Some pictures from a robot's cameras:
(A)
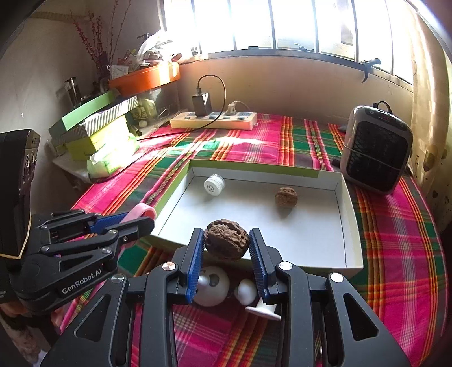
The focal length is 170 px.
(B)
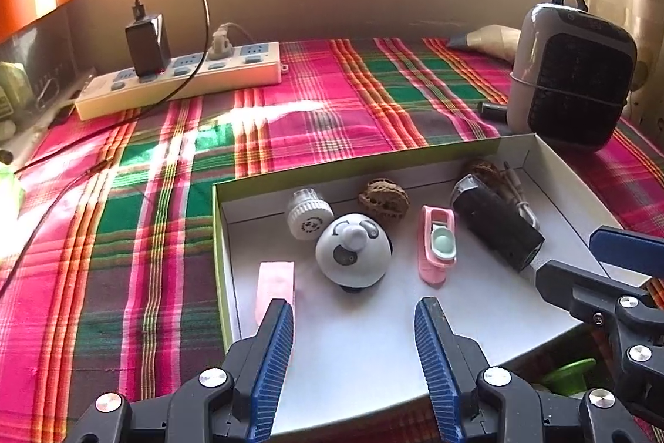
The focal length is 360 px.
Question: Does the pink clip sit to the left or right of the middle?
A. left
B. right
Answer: B. right

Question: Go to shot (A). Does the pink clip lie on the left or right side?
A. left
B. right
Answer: A. left

